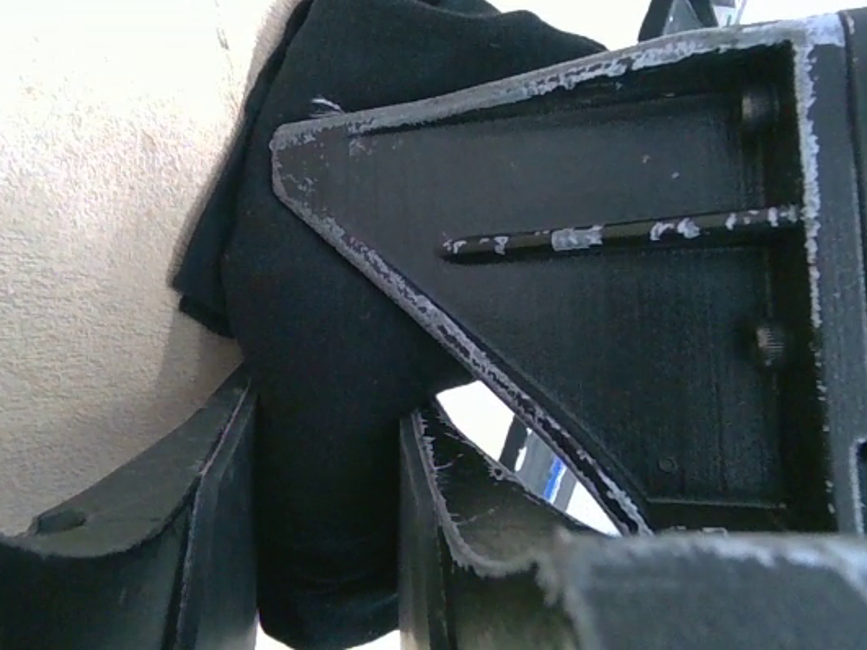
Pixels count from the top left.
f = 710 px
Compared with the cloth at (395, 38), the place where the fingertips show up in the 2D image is lower.
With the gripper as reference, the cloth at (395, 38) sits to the right.
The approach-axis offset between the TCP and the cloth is 2.9 centimeters.
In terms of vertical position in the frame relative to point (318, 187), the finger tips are further down.
